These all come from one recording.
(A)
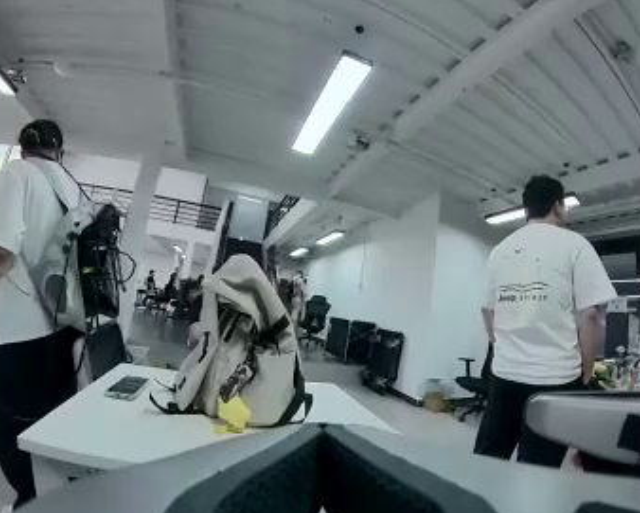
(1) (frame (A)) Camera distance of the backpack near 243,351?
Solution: 61.3cm from the camera.
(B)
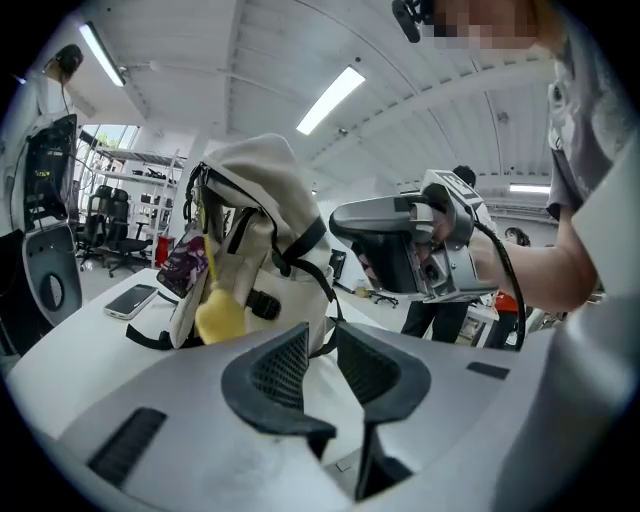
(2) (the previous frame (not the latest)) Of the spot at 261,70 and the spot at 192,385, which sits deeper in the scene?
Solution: That would be the spot at 261,70.
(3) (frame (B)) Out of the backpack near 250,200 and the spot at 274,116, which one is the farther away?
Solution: The spot at 274,116 is further away.
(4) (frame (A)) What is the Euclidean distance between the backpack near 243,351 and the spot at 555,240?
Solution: Roughly 119.8cm in a straight line.
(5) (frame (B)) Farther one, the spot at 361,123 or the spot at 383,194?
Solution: The spot at 383,194, by depth.
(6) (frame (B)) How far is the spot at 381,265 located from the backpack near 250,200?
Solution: Roughly 18.3cm.
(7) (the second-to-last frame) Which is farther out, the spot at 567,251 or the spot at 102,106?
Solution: The spot at 102,106 is more distant.
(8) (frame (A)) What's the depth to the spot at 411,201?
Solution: 405.1cm from the camera.
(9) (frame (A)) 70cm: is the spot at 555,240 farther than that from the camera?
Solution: Yes
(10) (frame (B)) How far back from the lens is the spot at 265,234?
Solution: Close to 20.1cm.
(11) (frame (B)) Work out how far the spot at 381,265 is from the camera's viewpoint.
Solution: Its depth is about 15.1cm.
